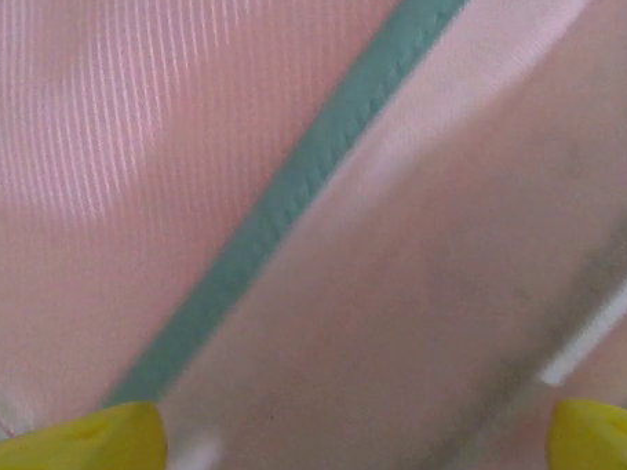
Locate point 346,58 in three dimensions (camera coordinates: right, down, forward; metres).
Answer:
(0.007, -0.036, 0.109)

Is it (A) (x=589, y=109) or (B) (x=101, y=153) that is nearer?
(A) (x=589, y=109)

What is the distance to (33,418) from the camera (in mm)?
132

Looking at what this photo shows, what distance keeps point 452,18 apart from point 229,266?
6.8 cm

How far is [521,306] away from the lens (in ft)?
0.340

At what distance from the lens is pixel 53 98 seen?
0.415 feet

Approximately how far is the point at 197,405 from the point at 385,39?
87 mm

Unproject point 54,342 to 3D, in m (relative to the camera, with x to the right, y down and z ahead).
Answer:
(-0.061, 0.025, 0.131)

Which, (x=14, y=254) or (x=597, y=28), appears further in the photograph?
(x=14, y=254)

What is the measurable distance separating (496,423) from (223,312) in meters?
0.061

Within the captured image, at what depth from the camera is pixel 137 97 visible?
4.73 inches

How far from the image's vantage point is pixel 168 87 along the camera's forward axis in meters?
0.119

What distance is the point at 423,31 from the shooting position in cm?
10.4

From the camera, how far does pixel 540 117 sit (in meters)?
0.100

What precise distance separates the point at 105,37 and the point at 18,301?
0.213 ft

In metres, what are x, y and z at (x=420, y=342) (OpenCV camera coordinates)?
(0.022, 0.022, 0.109)

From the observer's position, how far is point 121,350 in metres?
0.127

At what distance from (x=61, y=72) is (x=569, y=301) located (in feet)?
0.395

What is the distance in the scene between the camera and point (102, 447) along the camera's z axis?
77 millimetres

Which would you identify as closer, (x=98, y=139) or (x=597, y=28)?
(x=597, y=28)

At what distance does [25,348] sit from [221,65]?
0.081 m
